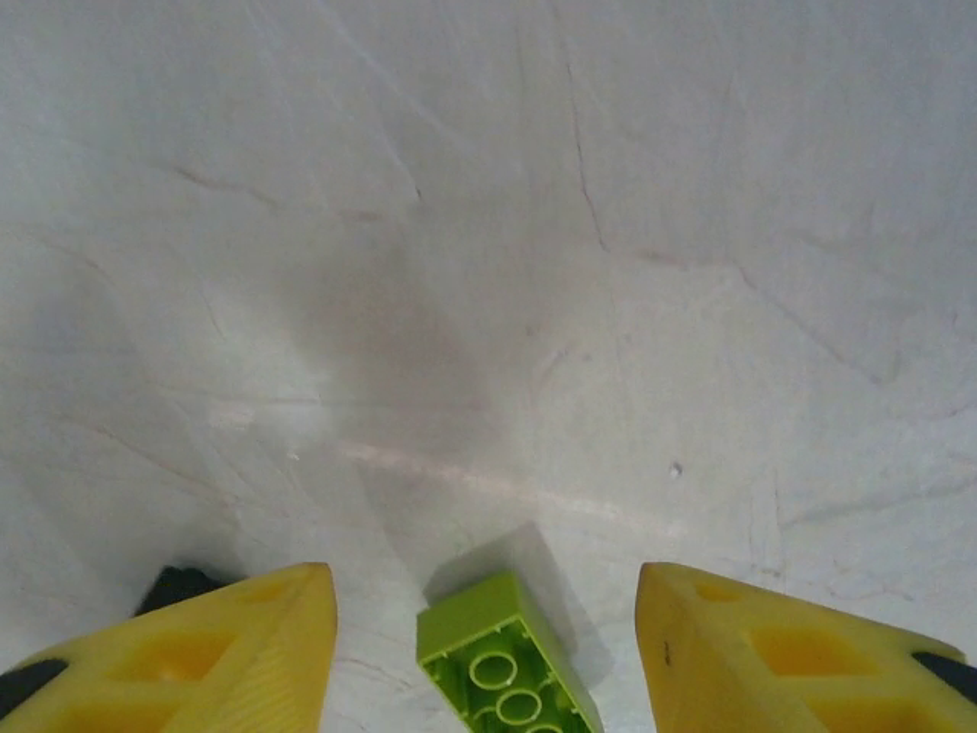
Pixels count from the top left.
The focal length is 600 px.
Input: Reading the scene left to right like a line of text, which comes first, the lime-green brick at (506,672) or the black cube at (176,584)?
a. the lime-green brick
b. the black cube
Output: b
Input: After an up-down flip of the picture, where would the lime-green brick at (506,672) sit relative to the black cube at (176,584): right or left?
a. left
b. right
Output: b
